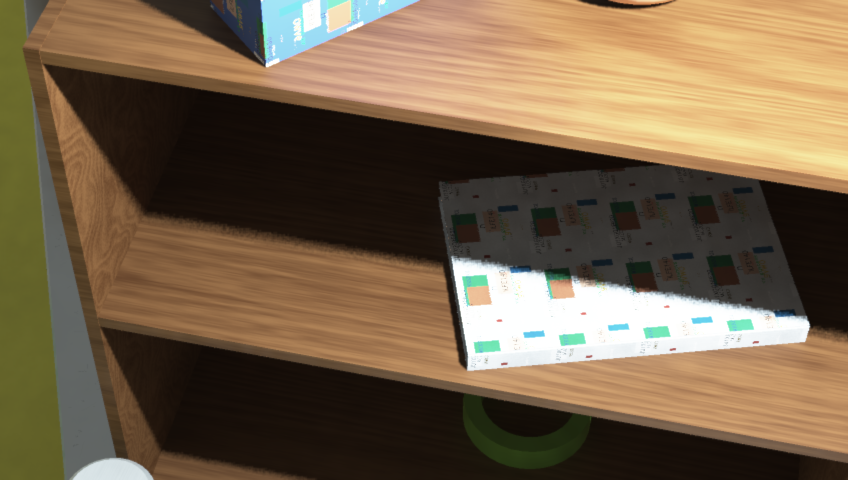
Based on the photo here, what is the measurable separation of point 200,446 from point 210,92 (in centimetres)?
28.4

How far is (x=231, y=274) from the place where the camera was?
42.62 inches

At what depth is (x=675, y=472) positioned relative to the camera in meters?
1.261

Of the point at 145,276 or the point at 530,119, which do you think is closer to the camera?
the point at 530,119

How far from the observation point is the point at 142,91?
1069 mm

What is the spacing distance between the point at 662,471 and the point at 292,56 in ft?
1.779

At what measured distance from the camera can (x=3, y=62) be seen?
2751mm

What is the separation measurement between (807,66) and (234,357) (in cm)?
61.2

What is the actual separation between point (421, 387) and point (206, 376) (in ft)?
0.582

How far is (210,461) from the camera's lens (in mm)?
1261

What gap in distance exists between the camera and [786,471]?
1.263 m

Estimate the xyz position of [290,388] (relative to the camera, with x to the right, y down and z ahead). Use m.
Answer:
(-0.110, 0.122, 1.310)

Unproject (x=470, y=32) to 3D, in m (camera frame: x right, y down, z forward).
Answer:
(0.026, -0.116, 0.896)

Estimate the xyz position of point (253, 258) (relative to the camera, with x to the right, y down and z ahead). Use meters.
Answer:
(-0.117, 0.013, 1.092)

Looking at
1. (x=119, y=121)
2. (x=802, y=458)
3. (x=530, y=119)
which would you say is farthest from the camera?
(x=802, y=458)

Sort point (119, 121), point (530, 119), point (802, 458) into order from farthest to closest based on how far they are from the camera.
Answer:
point (802, 458), point (119, 121), point (530, 119)

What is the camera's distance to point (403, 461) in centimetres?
126.4

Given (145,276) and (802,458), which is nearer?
(145,276)

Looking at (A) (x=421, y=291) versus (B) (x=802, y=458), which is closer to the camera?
(A) (x=421, y=291)

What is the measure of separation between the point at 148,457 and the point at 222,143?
0.256 metres

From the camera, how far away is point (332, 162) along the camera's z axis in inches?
45.44

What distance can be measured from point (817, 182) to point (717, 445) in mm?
490

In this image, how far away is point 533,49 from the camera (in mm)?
887
